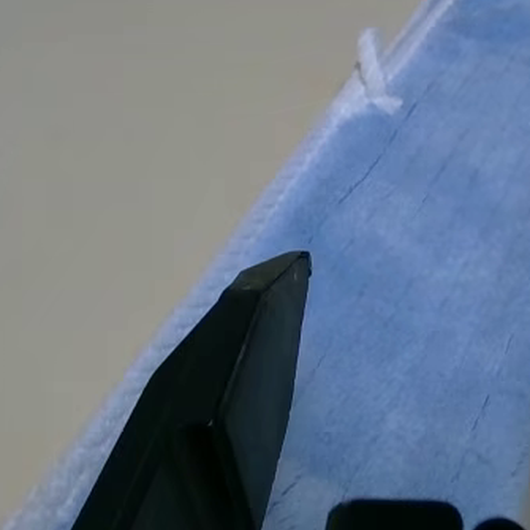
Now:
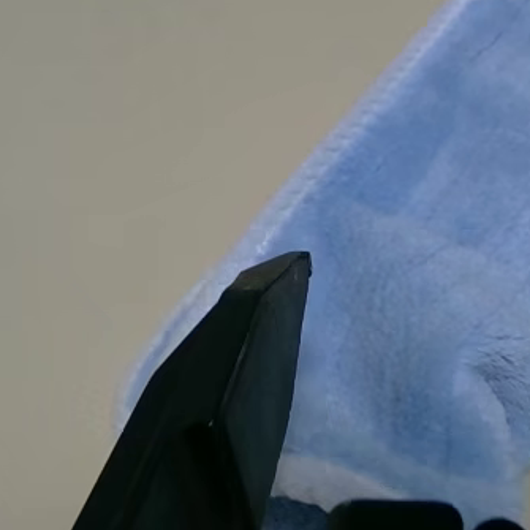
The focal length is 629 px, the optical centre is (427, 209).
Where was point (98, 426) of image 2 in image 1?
out of view
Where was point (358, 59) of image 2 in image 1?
[210, 202]
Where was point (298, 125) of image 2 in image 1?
[131, 297]
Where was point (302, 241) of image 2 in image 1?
hidden
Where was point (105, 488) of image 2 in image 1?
on the gripper
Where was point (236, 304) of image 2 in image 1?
on the gripper
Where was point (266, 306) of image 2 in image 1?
on the gripper
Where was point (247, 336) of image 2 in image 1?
on the gripper
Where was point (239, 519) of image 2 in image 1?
on the gripper
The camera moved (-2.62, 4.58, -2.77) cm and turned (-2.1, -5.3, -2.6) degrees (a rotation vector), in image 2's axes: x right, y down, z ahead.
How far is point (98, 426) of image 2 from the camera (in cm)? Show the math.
Match in image 1: out of view, so can't triangulate
Depth by eye ≈ 16.1 cm
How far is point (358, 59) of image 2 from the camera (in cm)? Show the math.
Match in image 1: (210, 202)
Lens distortion: small
Corrected for the turn = (210, 202) rotated by (2.1, 5.3, 2.6) degrees = (274, 171)
Shift in y = 171 − 59 = 112 px
Pixels from centre = 171 − 209 = -38 px
Depth = (focal length × move down − pixels from centre × move ahead) ÷ shift = (629 × 4.58 − (-38) × (-2.77)) ÷ 112 = (2880.82 − 105.26) ÷ 112 = 2775.56 ÷ 112 = 24.8 cm
